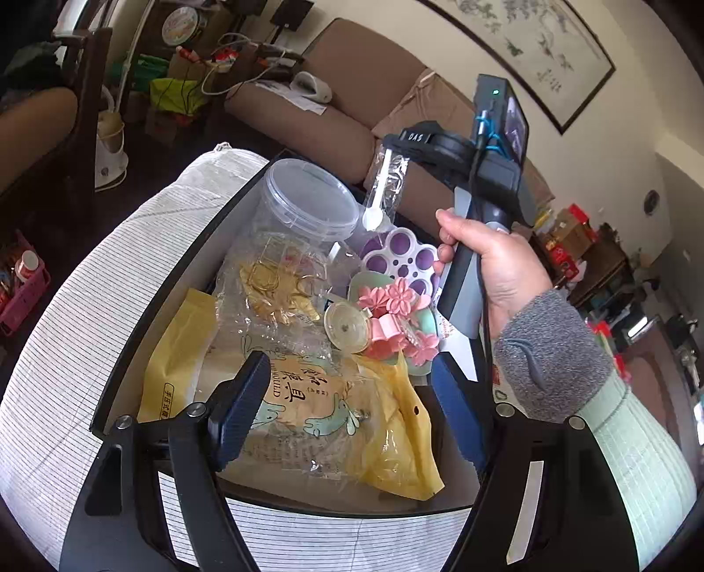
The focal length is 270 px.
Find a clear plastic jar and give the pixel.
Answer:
[307, 203]

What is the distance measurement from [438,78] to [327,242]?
1.38 meters

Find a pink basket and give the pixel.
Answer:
(25,289)

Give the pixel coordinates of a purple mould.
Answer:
[400, 260]

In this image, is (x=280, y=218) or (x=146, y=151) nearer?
(x=280, y=218)

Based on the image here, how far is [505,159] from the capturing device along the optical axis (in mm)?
148

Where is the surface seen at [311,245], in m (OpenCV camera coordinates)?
(-0.035, -0.035, 0.245)

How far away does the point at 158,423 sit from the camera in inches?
2.49

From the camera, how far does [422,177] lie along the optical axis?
1.07m

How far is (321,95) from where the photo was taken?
1.00 metres

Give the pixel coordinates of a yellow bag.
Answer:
(402, 440)

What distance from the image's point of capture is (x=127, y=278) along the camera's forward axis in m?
0.20

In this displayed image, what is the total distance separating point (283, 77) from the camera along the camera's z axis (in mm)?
969

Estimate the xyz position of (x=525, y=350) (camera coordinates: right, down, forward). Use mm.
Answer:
(114, 44, 145)

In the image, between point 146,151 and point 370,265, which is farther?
point 146,151

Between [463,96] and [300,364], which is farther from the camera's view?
[463,96]

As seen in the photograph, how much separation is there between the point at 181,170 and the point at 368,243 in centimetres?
99.1

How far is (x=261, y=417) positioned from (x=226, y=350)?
44 millimetres

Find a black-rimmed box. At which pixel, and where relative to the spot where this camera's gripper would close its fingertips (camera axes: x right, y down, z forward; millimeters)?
(131, 352), offset (-103, -2, -36)

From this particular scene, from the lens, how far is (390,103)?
113.7cm

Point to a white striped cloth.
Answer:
(66, 352)

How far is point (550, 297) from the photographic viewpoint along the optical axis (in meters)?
0.15

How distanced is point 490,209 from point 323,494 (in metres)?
0.23
